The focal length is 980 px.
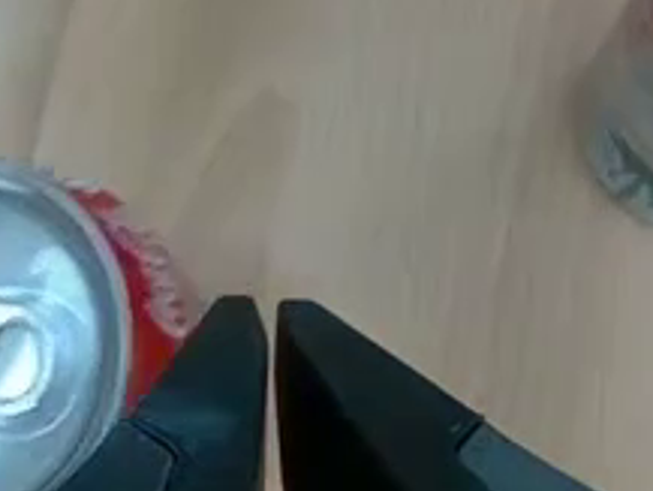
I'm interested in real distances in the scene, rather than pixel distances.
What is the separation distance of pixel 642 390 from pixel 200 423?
19.0 centimetres

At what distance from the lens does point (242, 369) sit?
3.38 inches

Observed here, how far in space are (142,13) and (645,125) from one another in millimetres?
139

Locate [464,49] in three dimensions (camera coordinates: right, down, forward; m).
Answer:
(0.036, -0.052, 0.266)

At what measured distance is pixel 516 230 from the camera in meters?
0.254

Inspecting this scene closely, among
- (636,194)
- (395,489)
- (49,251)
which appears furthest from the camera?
(636,194)

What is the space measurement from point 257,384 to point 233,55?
0.198 meters

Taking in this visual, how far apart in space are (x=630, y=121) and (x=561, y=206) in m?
0.041

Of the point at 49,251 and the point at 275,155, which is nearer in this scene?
the point at 49,251

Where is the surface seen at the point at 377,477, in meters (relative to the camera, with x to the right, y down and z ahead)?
(0.003, 0.016, 0.069)

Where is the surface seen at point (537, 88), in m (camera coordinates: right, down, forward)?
(0.054, -0.041, 0.263)

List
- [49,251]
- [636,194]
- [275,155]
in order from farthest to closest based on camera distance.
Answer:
[275,155], [636,194], [49,251]

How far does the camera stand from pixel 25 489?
125mm

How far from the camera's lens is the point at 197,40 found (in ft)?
0.888

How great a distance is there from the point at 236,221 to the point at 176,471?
0.632ft

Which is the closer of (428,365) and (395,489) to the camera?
(395,489)

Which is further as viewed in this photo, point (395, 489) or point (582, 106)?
point (582, 106)

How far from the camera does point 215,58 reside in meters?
0.269

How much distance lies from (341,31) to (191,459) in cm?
21.3

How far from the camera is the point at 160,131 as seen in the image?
0.265m

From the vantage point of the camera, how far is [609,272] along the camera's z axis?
9.89 inches

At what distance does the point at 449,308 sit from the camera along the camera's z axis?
25.1 centimetres

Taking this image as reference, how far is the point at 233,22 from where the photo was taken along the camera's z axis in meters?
0.271
